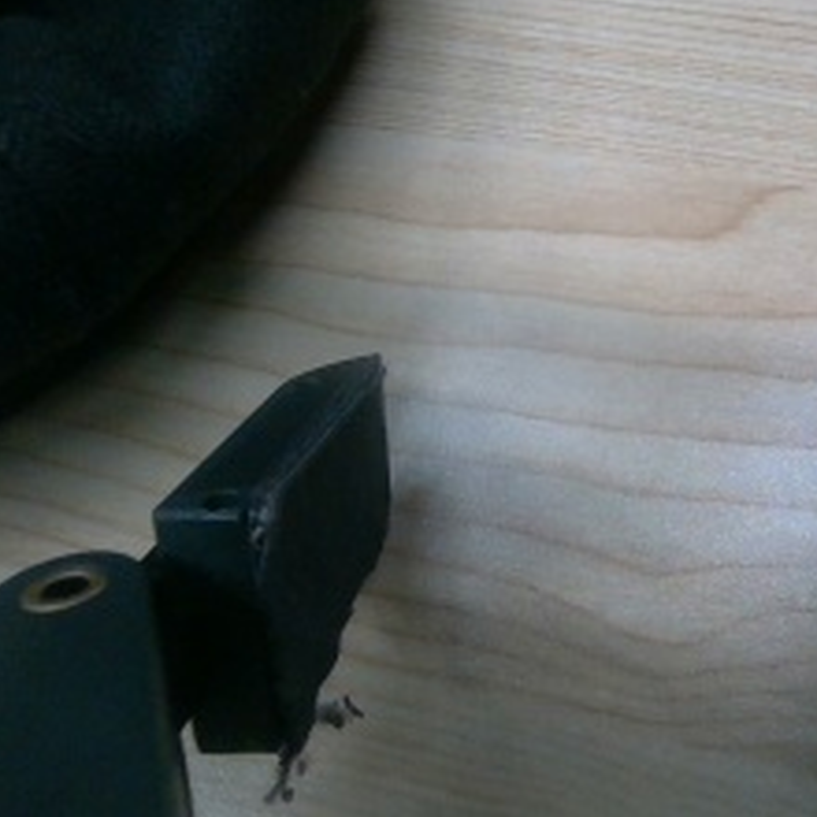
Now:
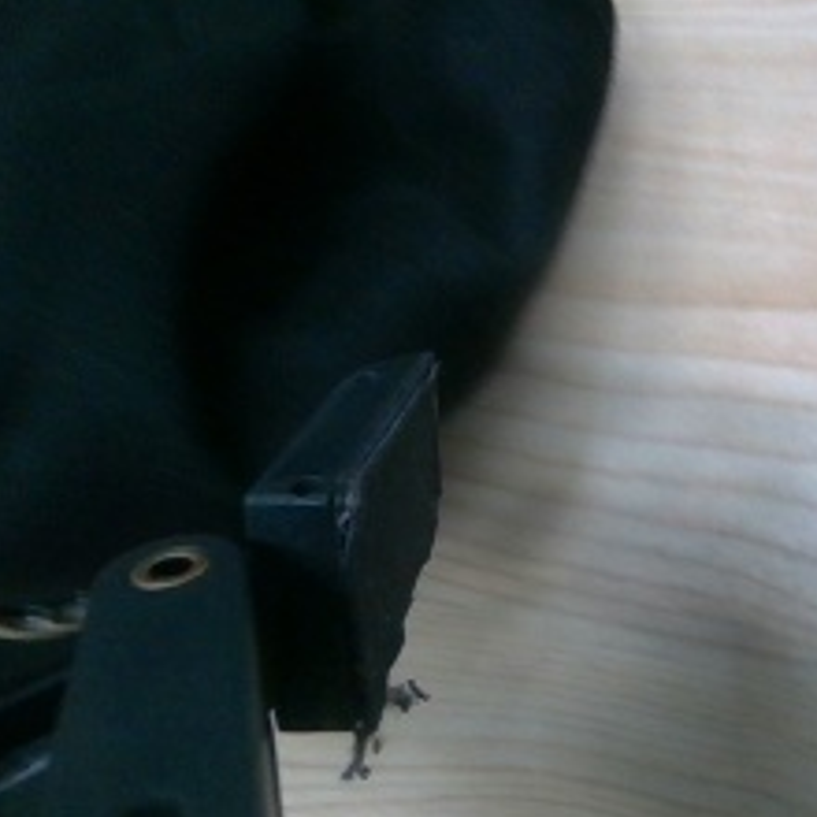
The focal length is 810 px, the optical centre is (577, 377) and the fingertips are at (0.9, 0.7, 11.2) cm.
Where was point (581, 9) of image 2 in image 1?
out of view
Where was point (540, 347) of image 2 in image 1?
[289, 277]
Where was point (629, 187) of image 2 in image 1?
[431, 81]
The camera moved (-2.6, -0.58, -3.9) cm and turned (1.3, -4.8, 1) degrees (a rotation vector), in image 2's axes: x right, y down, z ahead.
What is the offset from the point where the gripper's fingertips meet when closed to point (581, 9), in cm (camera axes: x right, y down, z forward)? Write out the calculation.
In image 1: out of view, so can't triangulate
Depth by eye ~ 19.2 cm
Right of the camera = (x - centre x) * depth / focal length = (581 - 577) * 19.2 / 810 = 0.1 cm
Down from the camera = (y - centre y) * depth / focal length = (9 - 377) * 19.2 / 810 = -8.7 cm
From the fingertips = (right, down, depth) - fingertips = (0.1, -8.7, 19.2) - (0.9, 0.7, 11.2) = (-0.8, -9.4, 8.0) cm
Is that point where the fingertips would close? no
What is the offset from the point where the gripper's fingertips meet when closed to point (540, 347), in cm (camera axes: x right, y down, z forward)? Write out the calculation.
In image 1: (289, 277)
Lens distortion: small
With the camera's turn undone = (289, 277) rotated by (-1.3, 4.8, -1) degrees = (363, 302)
Disparity in x = 363 - 540 = -177 px
Pixels from centre = 363 - 577 = -214 px
Depth = (focal length * move right - pixels from centre * move ahead) / disparity = (810 * (-2.6) - (-214) * (-3.9)) / (-177) = (-2106 - 834.6) / (-177) = -2940.6 / (-177) = 16.6 cm
Right of the camera = (x - centre x) * depth / focal length = (540 - 577) * 16.6 / 810 = -0.8 cm
Down from the camera = (y - centre y) * depth / focal length = (347 - 377) * 16.6 / 810 = -0.6 cm
From the fingertips = (right, down, depth) - fingertips = (-0.8, -0.6, 16.6) - (0.9, 0.7, 11.2) = (-1.7, -1.3, 5.4) cm
Is that point where the fingertips would close? no
